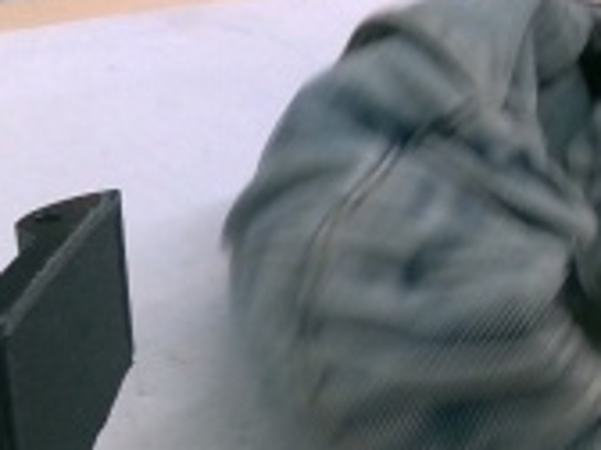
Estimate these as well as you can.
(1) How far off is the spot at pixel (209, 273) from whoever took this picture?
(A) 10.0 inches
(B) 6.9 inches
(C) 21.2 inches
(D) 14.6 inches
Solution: A
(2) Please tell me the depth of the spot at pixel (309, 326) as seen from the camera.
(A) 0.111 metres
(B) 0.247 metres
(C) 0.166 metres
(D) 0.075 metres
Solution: C
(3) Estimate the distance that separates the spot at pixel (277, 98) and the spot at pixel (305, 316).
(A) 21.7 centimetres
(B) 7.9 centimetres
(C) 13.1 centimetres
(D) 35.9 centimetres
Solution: A
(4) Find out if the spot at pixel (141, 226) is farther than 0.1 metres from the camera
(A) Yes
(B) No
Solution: A
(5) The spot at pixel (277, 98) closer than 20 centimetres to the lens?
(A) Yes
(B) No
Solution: B
